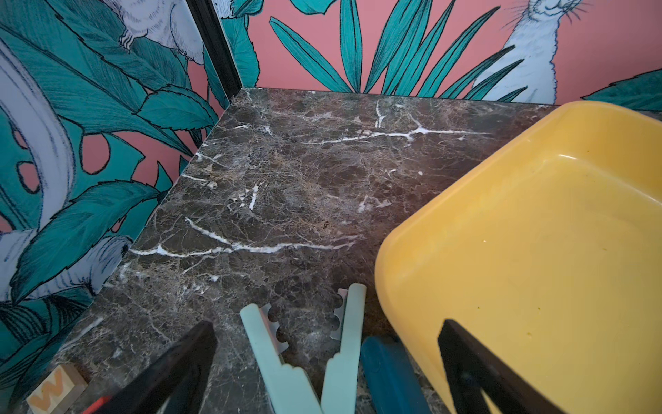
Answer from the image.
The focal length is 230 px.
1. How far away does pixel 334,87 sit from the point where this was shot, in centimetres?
47.8 centimetres.
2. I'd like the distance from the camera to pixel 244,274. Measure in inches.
10.4 inches.
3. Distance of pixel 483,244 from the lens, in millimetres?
256 millimetres.
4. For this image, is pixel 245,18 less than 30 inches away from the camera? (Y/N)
Y.
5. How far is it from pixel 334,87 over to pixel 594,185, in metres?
0.417 metres.
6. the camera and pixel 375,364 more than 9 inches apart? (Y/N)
N.
